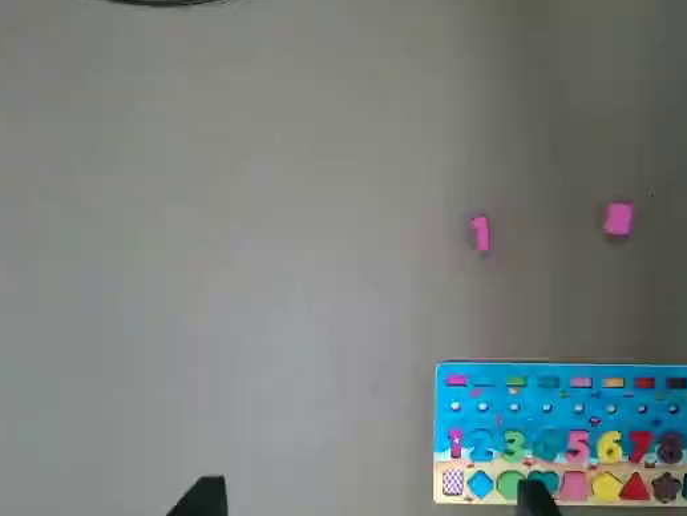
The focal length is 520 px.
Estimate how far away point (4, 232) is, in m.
0.599
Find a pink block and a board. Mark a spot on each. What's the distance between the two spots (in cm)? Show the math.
Pink block: at (619, 213), depth ~ 57.7 cm
Board: at (610, 434), depth ~ 62.0 cm
Gap across the image ~ 25.8 cm
Depth gap = 62.0 - 57.7 = 4.3 cm
Total distance = sqrt(gap across the image**2 + depth gap**2) = sqrt(25.8**2 + 4.3**2) = 26.2 cm
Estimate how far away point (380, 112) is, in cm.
57.1
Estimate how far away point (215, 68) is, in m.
0.567
